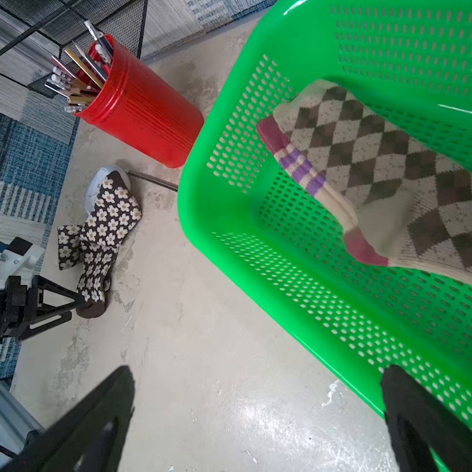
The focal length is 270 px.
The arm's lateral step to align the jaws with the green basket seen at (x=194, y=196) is seven centimetres left.
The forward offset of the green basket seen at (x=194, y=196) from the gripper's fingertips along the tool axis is twenty-one centimetres.
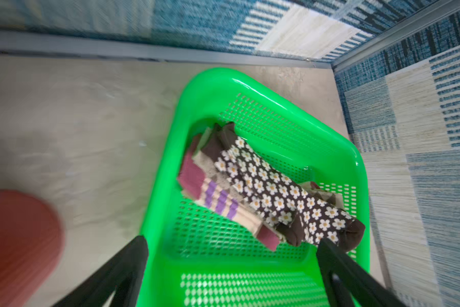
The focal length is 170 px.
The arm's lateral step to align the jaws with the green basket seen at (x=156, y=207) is eight centimetres left.
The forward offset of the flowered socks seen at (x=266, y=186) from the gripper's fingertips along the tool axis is fourteen centimetres.
